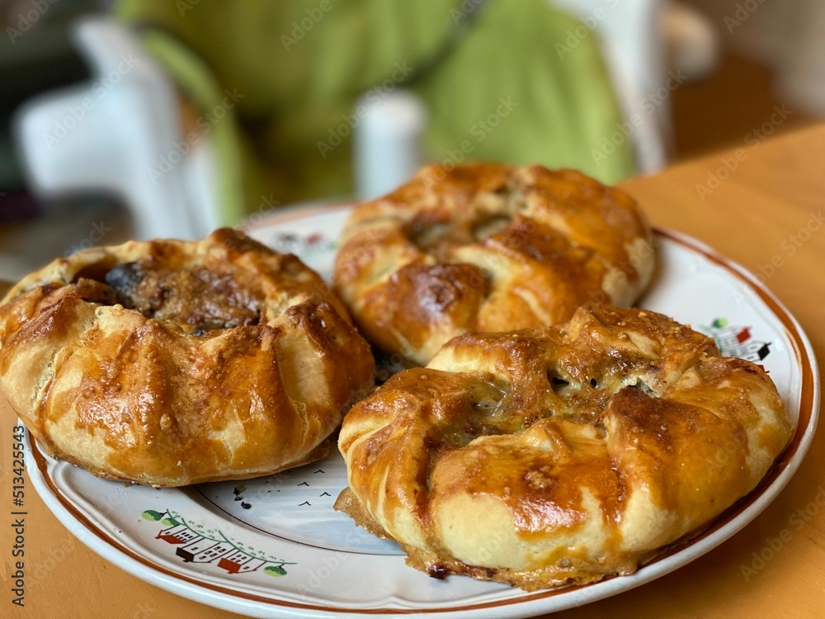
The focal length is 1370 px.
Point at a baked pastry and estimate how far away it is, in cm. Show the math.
Position in the image: (561, 447)
Edges: (340, 497), (782, 411)
Span in the image = √((782 - 340)² + (497 - 411)²) = 450 px
True span ≈ 11.5 cm
Depth = focal length · true span / span in the image = 1370 · 11.5 / 450 = 35.0 cm
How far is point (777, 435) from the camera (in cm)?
35.6
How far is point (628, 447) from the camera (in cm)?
34.1
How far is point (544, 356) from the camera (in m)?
0.38
